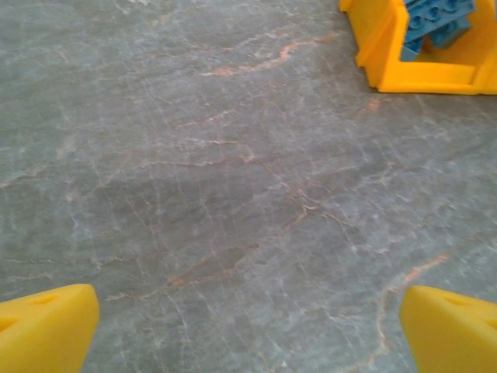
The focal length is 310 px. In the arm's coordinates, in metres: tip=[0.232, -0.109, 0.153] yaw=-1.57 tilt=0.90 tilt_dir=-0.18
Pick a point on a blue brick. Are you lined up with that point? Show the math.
Blue brick: pixel (429, 15)
Going straight down, the gripper lands at: (207, 315)
Offset right in the image ~ 0.223 m
Offset up in the image ~ 0.302 m
Image right, in the arm's axes = (cos(yaw), sin(yaw)) = (cos(-1.57), sin(-1.57)) = (0.001, -1.000)
Image up, in the arm's axes = (-sin(yaw), cos(yaw)) = (1.000, 0.001)
Move = offset right * image right + offset up * image up = 0.223 * (0.001, -1.000) + 0.302 * (1.000, 0.001) = (0.302, -0.223) m
Goal = tip + move = (0.232, -0.109) + (0.302, -0.223) = (0.534, -0.332) m
Length of the move = sqrt(0.302**2 + (-0.223)**2) = 0.375 m
Lined up (within 0.02 m)? 0.375 >= 0.02, so no
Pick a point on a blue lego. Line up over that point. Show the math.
Blue lego: pixel (444, 36)
Going straight down, the gripper lands at: (207, 315)
Offset right in the image ~ 0.242 m
Offset up in the image ~ 0.281 m
Image right, in the arm's axes = (cos(yaw), sin(yaw)) = (cos(-1.57), sin(-1.57)) = (0.001, -1.000)
Image up, in the arm's axes = (-sin(yaw), cos(yaw)) = (1.000, 0.001)
Move = offset right * image right + offset up * image up = 0.242 * (0.001, -1.000) + 0.281 * (1.000, 0.001) = (0.281, -0.242) m
Goal = tip + move = (0.232, -0.109) + (0.281, -0.242) = (0.513, -0.351) m
Length of the move = sqrt(0.281**2 + (-0.242)**2) = 0.371 m
Already lined up (within 0.02 m)? 0.371 >= 0.02, so no
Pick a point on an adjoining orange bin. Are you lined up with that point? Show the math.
Adjoining orange bin: pixel (463, 69)
Going straight down, the gripper lands at: (207, 315)
Offset right in the image ~ 0.247 m
Offset up in the image ~ 0.232 m
Image right, in the arm's axes = (cos(yaw), sin(yaw)) = (cos(-1.57), sin(-1.57)) = (0.001, -1.000)
Image up, in the arm's axes = (-sin(yaw), cos(yaw)) = (1.000, 0.001)
Move = offset right * image right + offset up * image up = 0.247 * (0.001, -1.000) + 0.232 * (1.000, 0.001) = (0.232, -0.247) m
Goal = tip + move = (0.232, -0.109) + (0.232, -0.247) = (0.464, -0.356) m
Length of the move = sqrt(0.232**2 + (-0.247)**2) = 0.339 m
Lined up (within 0.02 m)? 0.339 >= 0.02, so no
